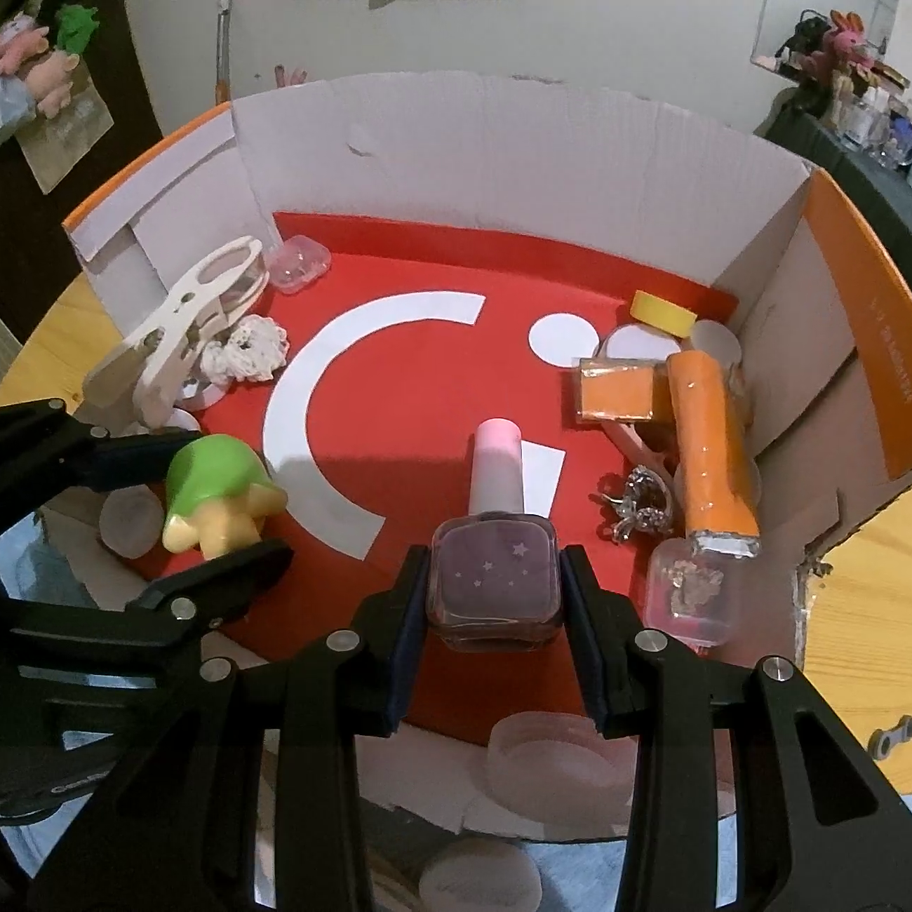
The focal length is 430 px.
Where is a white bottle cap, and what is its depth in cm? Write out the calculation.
Position in the image: (498, 457)
Edges: (472, 466), (522, 466)
Size in the image = 522 - 472 = 50 px
Actual size ≈ 1.6 cm
Depth = focal length · actual size / size in the image = 430 · 1.6 / 50 = 13.8 cm
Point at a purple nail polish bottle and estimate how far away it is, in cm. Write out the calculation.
Position in the image: (494, 565)
Edges: (434, 536), (555, 534)
Size in the image = √((555 - 434)² + (536 - 534)²) = 121 px
Actual size ≈ 3.2 cm
Depth = focal length · actual size / size in the image = 430 · 3.2 / 121 = 11.4 cm
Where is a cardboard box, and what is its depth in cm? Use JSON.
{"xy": [856, 403], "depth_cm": 8.4}
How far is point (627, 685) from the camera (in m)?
0.068
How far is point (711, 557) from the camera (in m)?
0.128
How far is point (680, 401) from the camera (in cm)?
13.7
